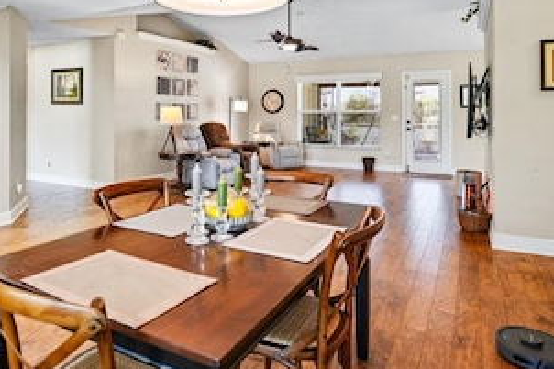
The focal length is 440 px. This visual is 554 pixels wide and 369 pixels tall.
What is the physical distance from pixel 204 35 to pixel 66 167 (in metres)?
3.82

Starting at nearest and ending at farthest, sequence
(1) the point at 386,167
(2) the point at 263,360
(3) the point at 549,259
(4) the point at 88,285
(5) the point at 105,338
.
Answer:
(5) the point at 105,338
(4) the point at 88,285
(2) the point at 263,360
(3) the point at 549,259
(1) the point at 386,167

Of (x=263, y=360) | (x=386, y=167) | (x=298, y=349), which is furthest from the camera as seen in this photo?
(x=386, y=167)

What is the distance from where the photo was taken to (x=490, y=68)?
4.62 metres

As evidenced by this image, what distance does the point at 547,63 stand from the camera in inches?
154

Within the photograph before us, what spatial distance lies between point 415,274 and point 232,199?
7.02 feet

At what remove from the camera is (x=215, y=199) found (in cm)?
200

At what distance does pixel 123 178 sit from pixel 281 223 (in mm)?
5418

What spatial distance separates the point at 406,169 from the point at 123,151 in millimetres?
5635

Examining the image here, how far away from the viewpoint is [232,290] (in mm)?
1312

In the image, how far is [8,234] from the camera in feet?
13.8

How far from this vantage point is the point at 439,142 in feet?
29.8

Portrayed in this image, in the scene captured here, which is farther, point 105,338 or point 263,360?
point 263,360

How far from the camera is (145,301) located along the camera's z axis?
1.20 meters

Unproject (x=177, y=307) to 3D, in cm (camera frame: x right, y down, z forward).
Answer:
(-28, 31, 119)

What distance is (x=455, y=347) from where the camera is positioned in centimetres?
259

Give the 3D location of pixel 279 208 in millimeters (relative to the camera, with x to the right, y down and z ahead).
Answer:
(-11, 103, 2304)

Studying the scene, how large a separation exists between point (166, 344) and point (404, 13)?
716 cm

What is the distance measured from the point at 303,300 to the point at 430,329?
1.17 metres

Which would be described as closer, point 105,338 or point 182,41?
point 105,338

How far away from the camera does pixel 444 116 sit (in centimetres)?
894

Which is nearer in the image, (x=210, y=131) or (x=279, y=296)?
(x=279, y=296)

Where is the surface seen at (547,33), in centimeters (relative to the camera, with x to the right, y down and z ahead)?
(222, -130, 388)
